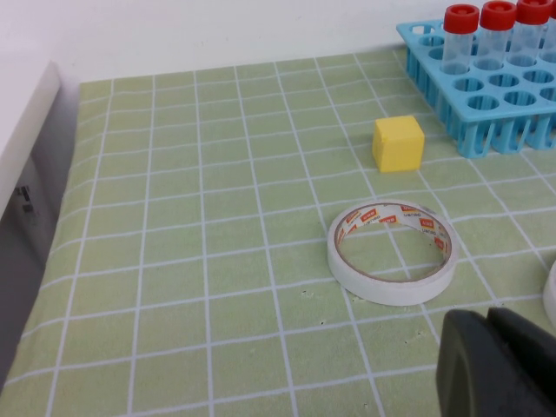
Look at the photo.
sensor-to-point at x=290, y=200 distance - 0.464 metres
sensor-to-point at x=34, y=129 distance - 0.558 metres
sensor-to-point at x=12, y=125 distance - 0.517 metres
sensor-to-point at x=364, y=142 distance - 0.525 metres
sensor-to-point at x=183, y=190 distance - 0.487 metres
